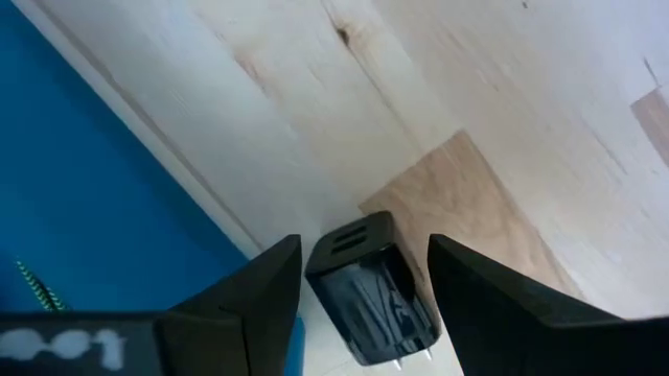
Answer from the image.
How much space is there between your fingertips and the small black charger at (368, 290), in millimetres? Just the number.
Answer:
14
